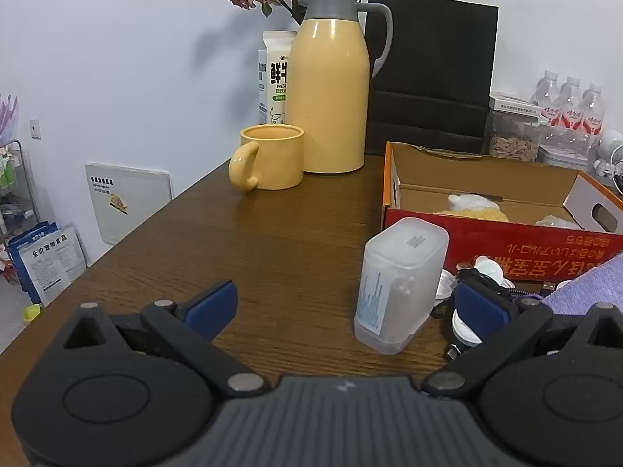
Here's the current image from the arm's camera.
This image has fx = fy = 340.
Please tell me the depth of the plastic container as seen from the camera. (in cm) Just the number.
21

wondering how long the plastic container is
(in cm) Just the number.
10

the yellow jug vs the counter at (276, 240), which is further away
yellow jug

